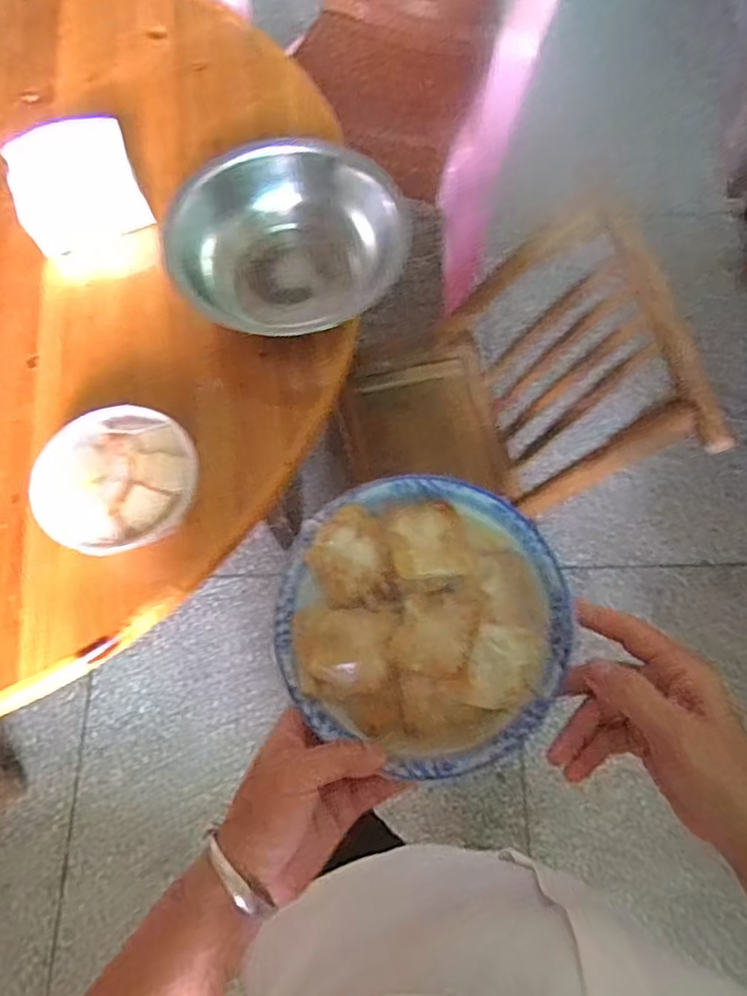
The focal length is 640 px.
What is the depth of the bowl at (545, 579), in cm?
38.7
